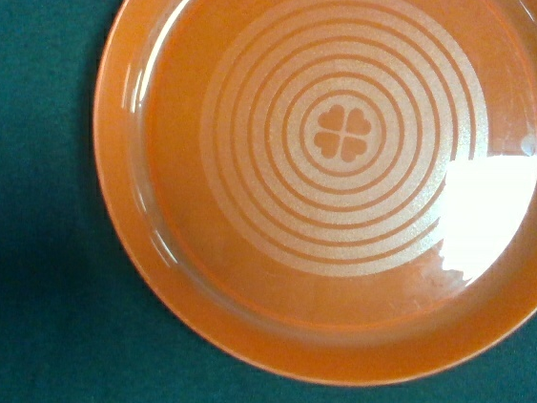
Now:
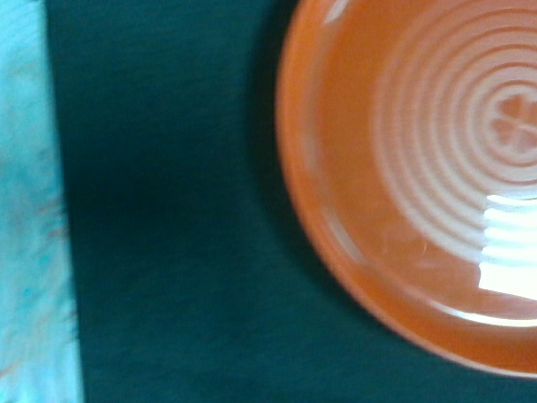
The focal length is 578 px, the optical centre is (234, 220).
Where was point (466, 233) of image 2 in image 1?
[313, 249]
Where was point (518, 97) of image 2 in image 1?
[337, 109]
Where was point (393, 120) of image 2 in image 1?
[221, 152]
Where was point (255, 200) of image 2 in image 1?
[102, 253]
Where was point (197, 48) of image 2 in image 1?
[18, 115]
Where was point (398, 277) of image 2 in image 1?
[255, 304]
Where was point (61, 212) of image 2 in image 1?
out of view
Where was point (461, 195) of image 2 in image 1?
[300, 213]
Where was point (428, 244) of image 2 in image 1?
[278, 267]
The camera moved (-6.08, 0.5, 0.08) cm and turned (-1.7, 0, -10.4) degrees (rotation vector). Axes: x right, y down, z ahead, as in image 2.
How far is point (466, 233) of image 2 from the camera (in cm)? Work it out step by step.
Same point in image 1: (313, 249)
Lens distortion: small
With the camera's turn undone = (313, 249) rotated by (1.7, 0, 10.4) degrees = (308, 246)
Disparity in x = 308 - 466 = -158 px
Pixels from centre = 308 - 234 = 74 px
Depth = (focal length × move right - pixels from centre × move ahead) / disparity = (578 × (-6.08) - 74 × 0.08) / (-158) = (-3514.24 - 5.92) / (-158) = -3520.16 / (-158) = 22.3 cm
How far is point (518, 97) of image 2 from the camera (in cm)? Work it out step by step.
Same point in image 1: (337, 109)
Lens distortion: small
With the camera's turn undone = (337, 109) rotated by (1.7, 0, 10.4) degrees = (358, 112)
Disparity in x = 358 - 518 = -160 px
Pixels from centre = 358 - 234 = 124 px
Depth = (focal length × move right - pixels from centre × move ahead) / disparity = (578 × (-6.08) - 124 × 0.08) / (-160) = (-3514.24 - 9.92) / (-160) = -3524.16 / (-160) = 22.0 cm
